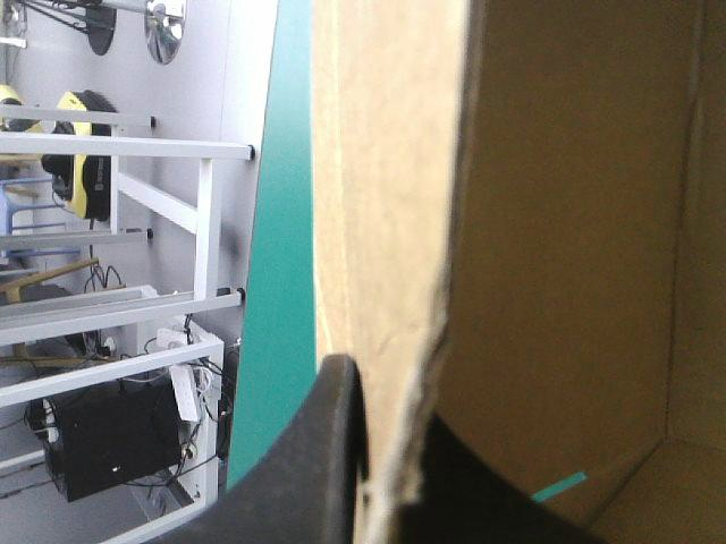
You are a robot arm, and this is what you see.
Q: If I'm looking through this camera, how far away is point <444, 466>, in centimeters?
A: 7.4 cm.
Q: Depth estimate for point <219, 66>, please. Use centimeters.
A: 206.7 cm.
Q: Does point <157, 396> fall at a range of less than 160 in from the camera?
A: Yep.
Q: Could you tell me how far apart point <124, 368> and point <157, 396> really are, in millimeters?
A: 367 mm.
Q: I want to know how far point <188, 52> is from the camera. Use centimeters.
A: 222.9 cm.
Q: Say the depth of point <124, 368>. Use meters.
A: 1.920 m.
